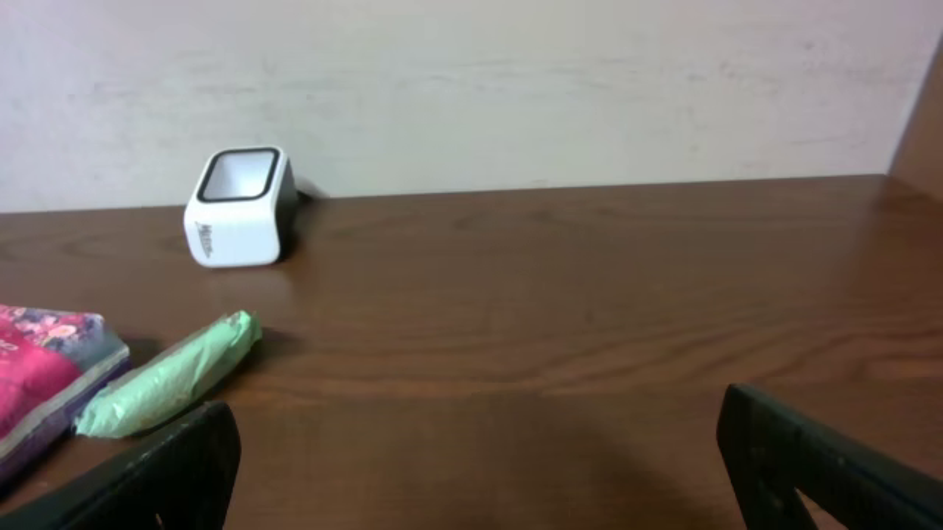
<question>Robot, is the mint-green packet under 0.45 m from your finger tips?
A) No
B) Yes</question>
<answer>B</answer>
